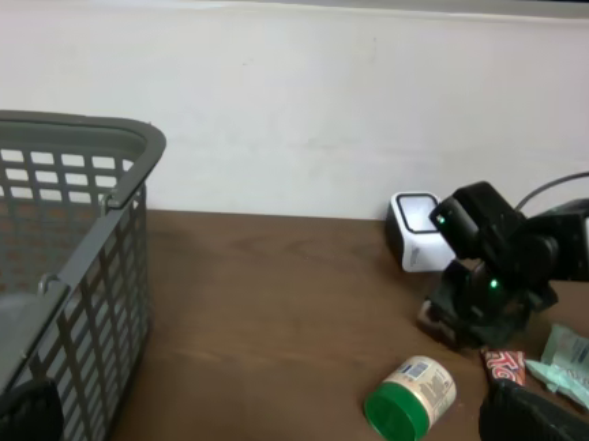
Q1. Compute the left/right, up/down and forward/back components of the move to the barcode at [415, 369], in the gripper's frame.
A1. right: 6.3 in; down: 10.3 in; forward: 12.0 in

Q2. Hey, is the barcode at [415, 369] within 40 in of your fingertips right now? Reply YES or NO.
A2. YES

